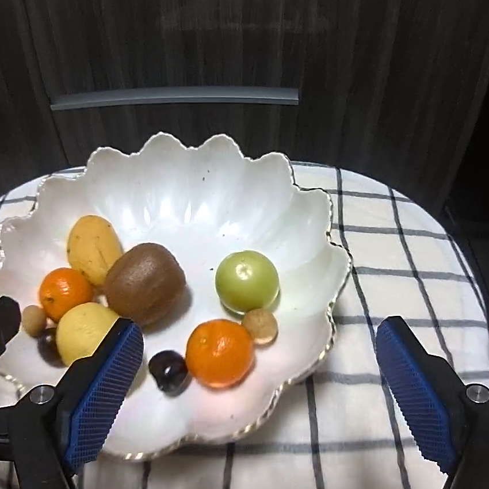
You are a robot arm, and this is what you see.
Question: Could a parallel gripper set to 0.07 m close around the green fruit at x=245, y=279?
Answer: yes

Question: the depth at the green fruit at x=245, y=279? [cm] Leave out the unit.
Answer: 24.9

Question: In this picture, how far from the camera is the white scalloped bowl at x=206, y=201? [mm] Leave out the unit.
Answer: 348

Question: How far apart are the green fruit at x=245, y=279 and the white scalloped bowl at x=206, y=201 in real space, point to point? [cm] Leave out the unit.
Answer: 12.4

